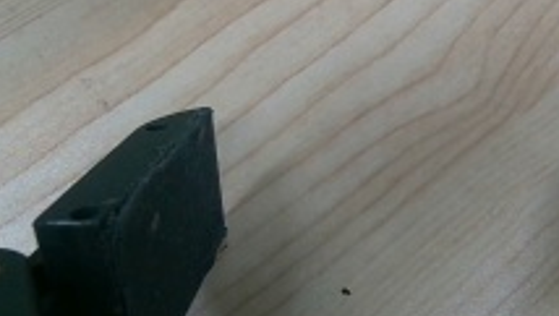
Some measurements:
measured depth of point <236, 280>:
10.1 cm.
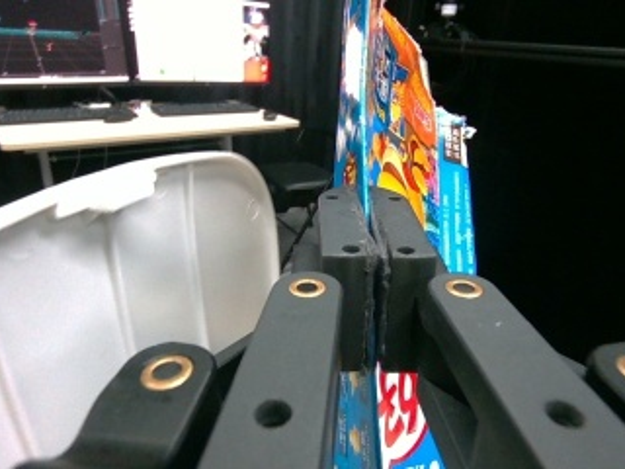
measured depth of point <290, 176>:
213.0 cm.
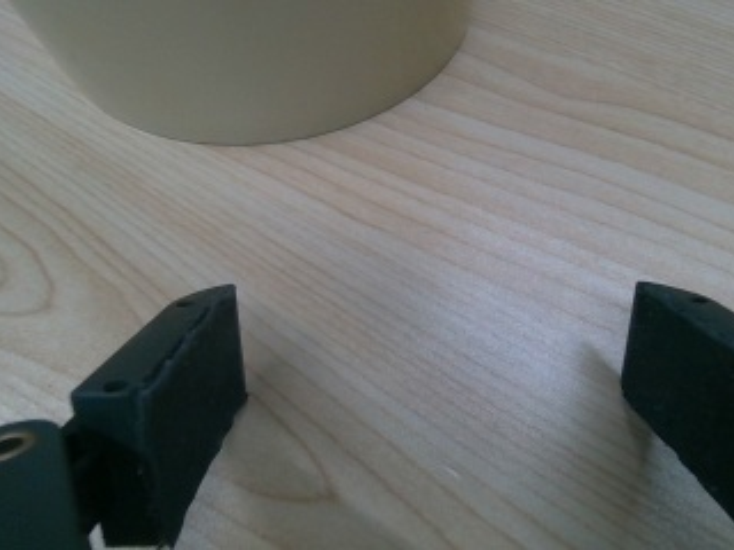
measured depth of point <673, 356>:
7.5 cm.
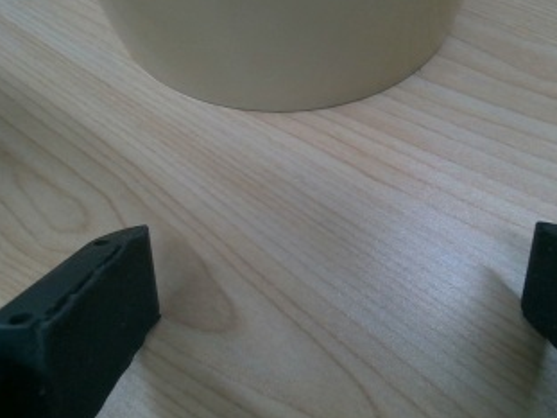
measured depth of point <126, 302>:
7.1 cm.
